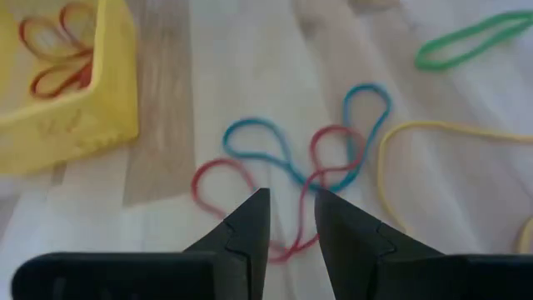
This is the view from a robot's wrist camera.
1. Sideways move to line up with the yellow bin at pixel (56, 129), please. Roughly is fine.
For the yellow bin at pixel (56, 129): 121mm to the left.
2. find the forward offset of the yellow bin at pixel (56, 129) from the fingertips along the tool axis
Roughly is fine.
39mm forward.
